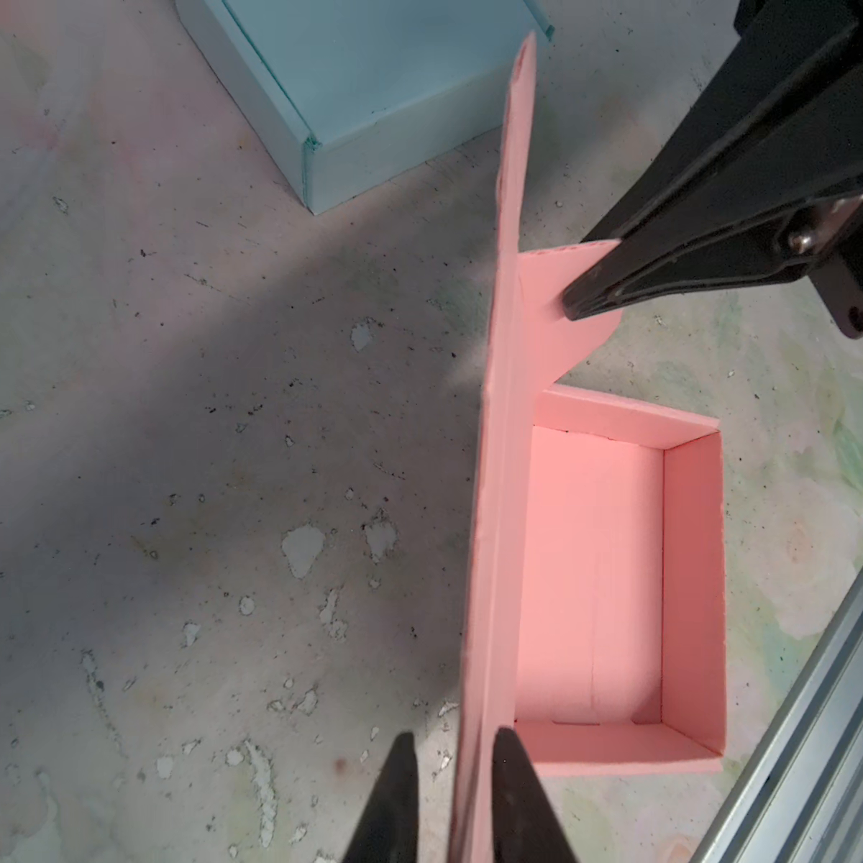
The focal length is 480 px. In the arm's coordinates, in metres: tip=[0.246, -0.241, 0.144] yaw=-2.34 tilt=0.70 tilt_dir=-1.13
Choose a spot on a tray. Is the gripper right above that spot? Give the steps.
Tray: at (595, 568)
Spot straight below the gripper: (362, 647)
Error right in the image: about 0.122 m
Error up in the image: about 0.032 m
Image right, in the arm's axes = (cos(yaw), sin(yaw)) = (cos(-2.34), sin(-2.34)) = (-0.696, -0.718)
Image up, in the arm's axes = (-sin(yaw), cos(yaw)) = (0.718, -0.696)
Move = error right * image right + error up * image up = 0.122 * (-0.696, -0.718) + 0.032 * (0.718, -0.696) = (-0.062, -0.110) m
New position = tip + move = (0.246, -0.241) + (-0.062, -0.110) = (0.184, -0.351) m
Distance to move = sqrt((-0.062)^2 + (-0.110)^2) = 0.126 m
Lined up (within 0.02 m)? 0.126 >= 0.02, so no
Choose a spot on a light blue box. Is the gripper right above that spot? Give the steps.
Light blue box: at (378, 90)
Spot straight below the gripper: (362, 647)
Error right in the image: about -0.005 m, after correcting for the viewing angle (in raw pixels, the point is right of the landing spot)
Error up in the image: about 0.231 m
Image right, in the arm's axes = (cos(yaw), sin(yaw)) = (cos(-2.34), sin(-2.34)) = (-0.696, -0.718)
Image up, in the arm's axes = (-sin(yaw), cos(yaw)) = (0.718, -0.696)
Move = error right * image right + error up * image up = -0.005 * (-0.696, -0.718) + 0.231 * (0.718, -0.696) = (0.169, -0.157) m
New position = tip + move = (0.246, -0.241) + (0.169, -0.157) = (0.415, -0.398) m
Distance to move = sqrt(0.169^2 + (-0.157)^2) = 0.231 m
Lined up (within 0.02 m)? 0.231 >= 0.02, so no
